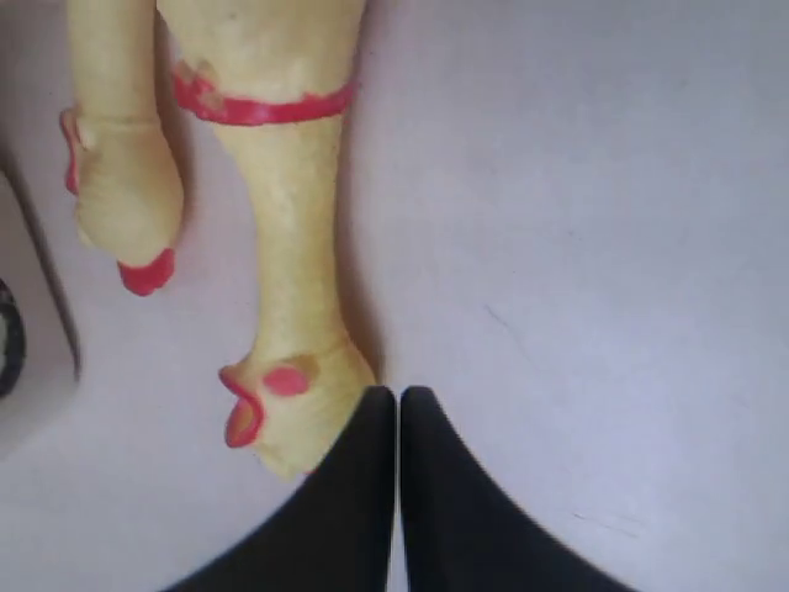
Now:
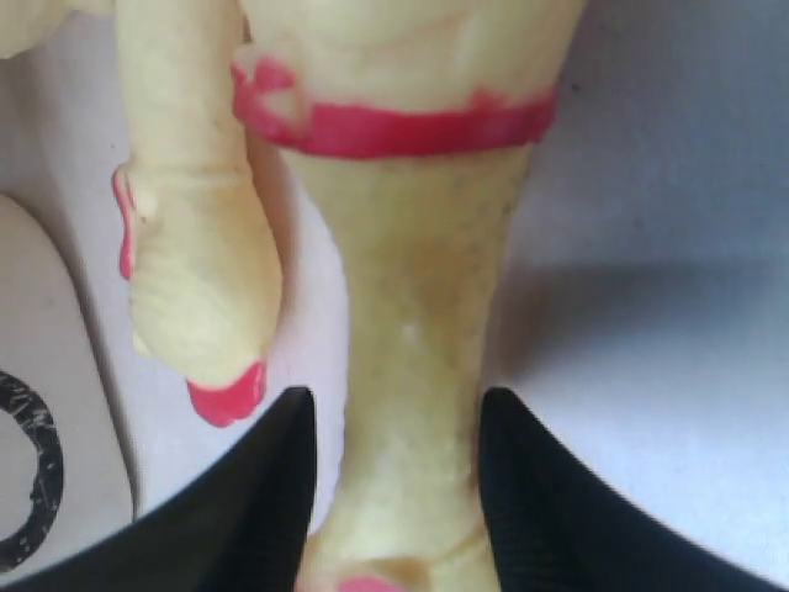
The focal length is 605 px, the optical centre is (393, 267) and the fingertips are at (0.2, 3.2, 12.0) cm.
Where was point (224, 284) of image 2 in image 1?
[145, 196]
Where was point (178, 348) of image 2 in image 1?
[113, 237]
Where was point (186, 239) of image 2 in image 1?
[117, 165]
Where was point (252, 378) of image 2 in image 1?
[164, 259]
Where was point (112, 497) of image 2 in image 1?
[60, 360]
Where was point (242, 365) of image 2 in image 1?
[158, 250]
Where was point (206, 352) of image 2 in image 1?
[133, 240]
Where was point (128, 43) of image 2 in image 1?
[74, 33]
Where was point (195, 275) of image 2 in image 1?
[124, 189]
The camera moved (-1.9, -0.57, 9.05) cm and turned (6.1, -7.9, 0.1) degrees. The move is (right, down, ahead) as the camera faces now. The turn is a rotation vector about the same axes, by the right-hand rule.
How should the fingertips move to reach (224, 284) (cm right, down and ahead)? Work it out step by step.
Match in image 1: (145, 196)
Lens distortion: small
Without the rotation = (145, 196) rotated by (-6.1, 7.9, -0.1) degrees = (239, 263)
Disparity in y = 263 - 284 = -21 px
Pixels from centre = 263 - 267 = -4 px
Depth = (focal length × move down - pixels from centre × move ahead) / disparity = (605 × (-0.57) - (-4) × 9.05) / (-21) = (-344.85 - (-36.2)) / (-21) = -308.65 / (-21) = 14.7 cm
Right of the camera = (x - centre x) × depth / focal length = (224 - 393) × 14.7 / 605 = -4.1 cm
Down from the camera = (y - centre y) × depth / focal length = (284 - 267) × 14.7 / 605 = 0.4 cm
From the fingertips = (right, down, depth) - fingertips = (-4.1, 0.4, 14.7) - (0.2, 3.2, 12.0) = (-4.3, -2.8, 2.7) cm
Is that point where the fingertips would close? no
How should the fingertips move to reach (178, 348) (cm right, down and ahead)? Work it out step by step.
Match in image 1: (113, 237)
Lens distortion: small
Without the rotation = (113, 237) rotated by (-6.1, 7.9, -0.1) degrees = (209, 302)
Disparity in y = 302 - 348 = -46 px
Pixels from centre = 302 - 267 = 35 px
Depth = (focal length × move down - pixels from centre × move ahead) / disparity = (605 × (-0.57) - 35 × 9.05) / (-46) = (-344.85 - 316.75) / (-46) = -661.6 / (-46) = 14.4 cm
Right of the camera = (x - centre x) × depth / focal length = (178 - 393) × 14.4 / 605 = -5.1 cm
Down from the camera = (y - centre y) × depth / focal length = (348 - 267) × 14.4 / 605 = 1.9 cm
From the fingertips = (right, down, depth) - fingertips = (-5.1, 1.9, 14.4) - (0.2, 3.2, 12.0) = (-5.3, -1.3, 2.4) cm
Is that point where the fingertips would close? no
